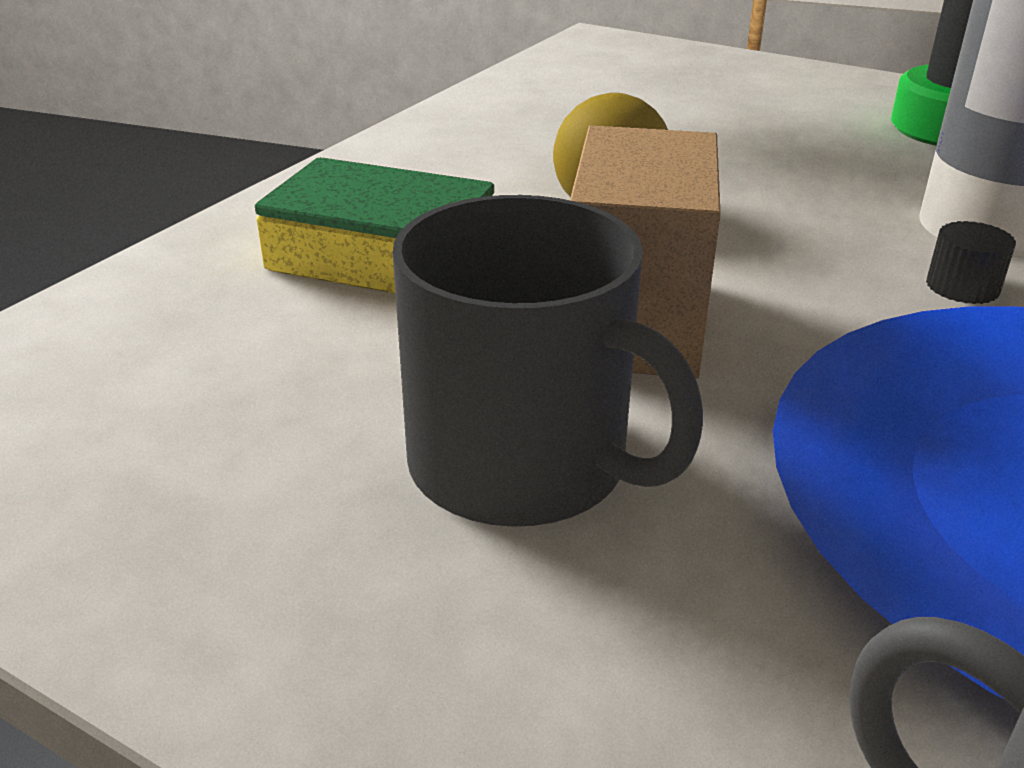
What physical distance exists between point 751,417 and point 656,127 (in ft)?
0.648

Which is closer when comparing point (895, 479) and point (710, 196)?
point (895, 479)

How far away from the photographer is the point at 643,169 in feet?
1.412

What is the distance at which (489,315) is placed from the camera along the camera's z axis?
1.030 ft

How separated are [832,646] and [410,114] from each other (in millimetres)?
513

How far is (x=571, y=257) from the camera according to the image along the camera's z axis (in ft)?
1.269

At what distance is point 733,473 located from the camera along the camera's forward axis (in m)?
0.388

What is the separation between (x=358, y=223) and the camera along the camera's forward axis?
485mm

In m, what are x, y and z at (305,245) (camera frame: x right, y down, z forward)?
(-0.103, -0.069, 0.502)

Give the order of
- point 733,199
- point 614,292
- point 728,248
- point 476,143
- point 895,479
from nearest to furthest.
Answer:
1. point 614,292
2. point 895,479
3. point 728,248
4. point 733,199
5. point 476,143

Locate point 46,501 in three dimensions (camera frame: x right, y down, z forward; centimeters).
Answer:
(-17.2, 4.3, 37.2)

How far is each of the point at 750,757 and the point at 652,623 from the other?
54mm

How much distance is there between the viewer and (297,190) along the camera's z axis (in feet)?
1.687

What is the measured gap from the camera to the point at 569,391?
0.334m

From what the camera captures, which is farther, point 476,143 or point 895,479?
point 476,143

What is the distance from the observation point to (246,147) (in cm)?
320.1

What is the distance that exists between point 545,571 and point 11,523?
19.2 cm
